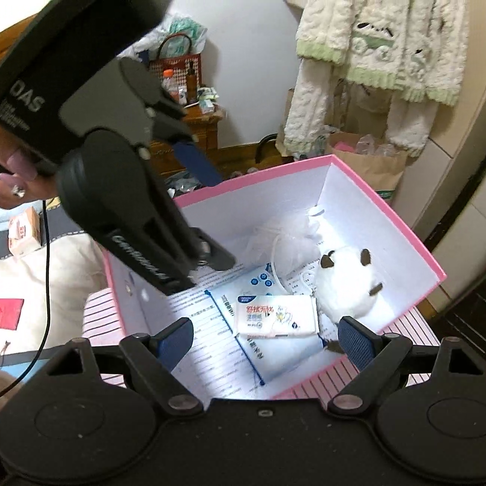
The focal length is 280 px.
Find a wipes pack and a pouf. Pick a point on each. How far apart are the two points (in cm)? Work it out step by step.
Wipes pack: pixel (275, 316), depth: about 27.3 cm
Pouf: pixel (288, 231), depth: about 32.2 cm
Gap in the image plane: about 8.9 cm
Depth gap = 32.2 - 27.3 = 4.9 cm
Distance = sqrt(gap in the image plane^2 + depth gap^2) = sqrt(8.9^2 + 4.9^2) = 10.2 cm
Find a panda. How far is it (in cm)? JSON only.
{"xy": [348, 284], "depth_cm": 27.6}
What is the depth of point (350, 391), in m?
0.06
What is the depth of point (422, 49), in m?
0.54
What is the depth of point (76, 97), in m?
0.08
